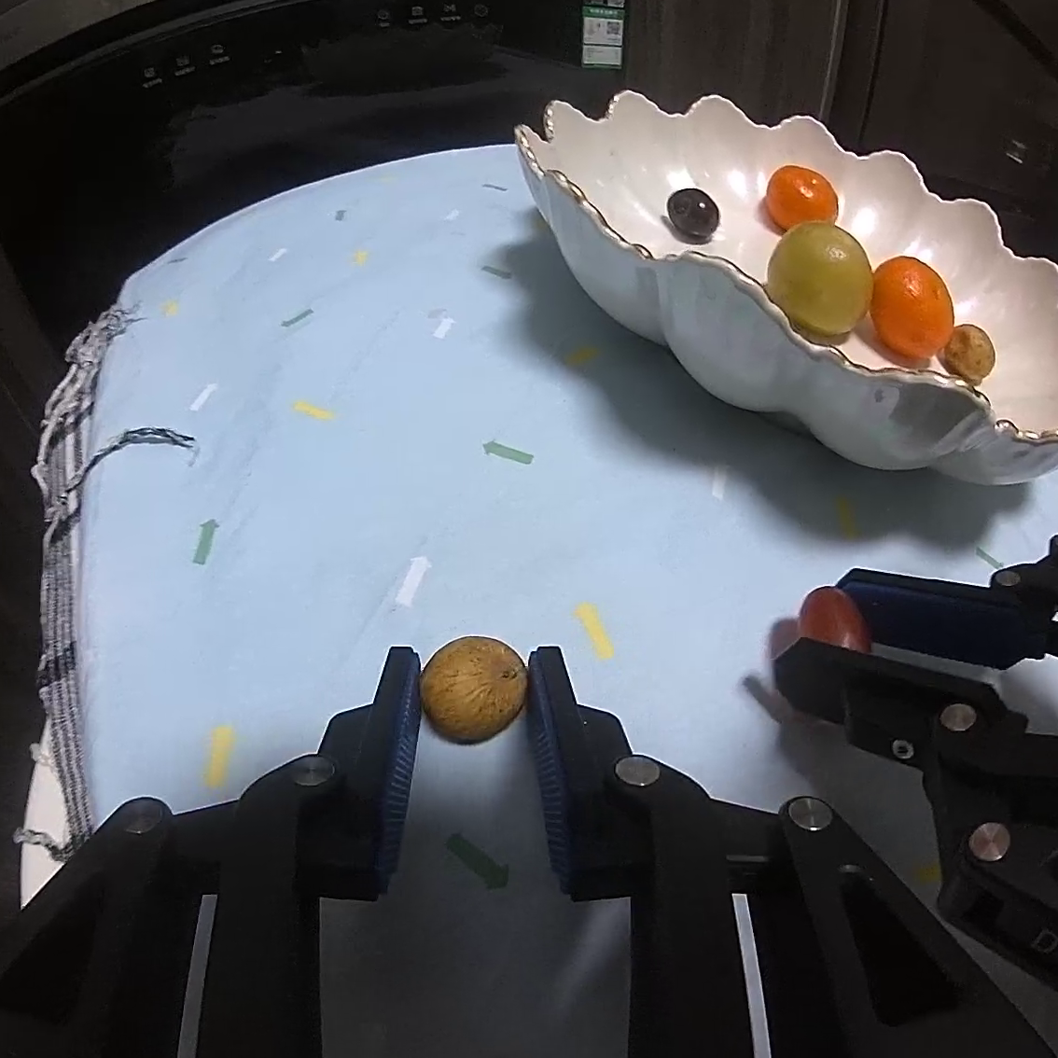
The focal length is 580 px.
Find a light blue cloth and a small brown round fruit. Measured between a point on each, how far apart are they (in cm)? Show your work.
Light blue cloth: at (312, 480), depth ≈ 16.7 cm
Small brown round fruit: at (473, 688), depth ≈ 10.9 cm
Difference across the image ≈ 6.5 cm
Depth difference = 16.7 − 10.9 = 5.8 cm
Total distance = √(difference across the image² + depth difference²) = √(6.5² + 5.8²) = 8.7 cm
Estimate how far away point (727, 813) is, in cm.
7.0
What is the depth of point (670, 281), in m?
0.132
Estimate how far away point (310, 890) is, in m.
0.061
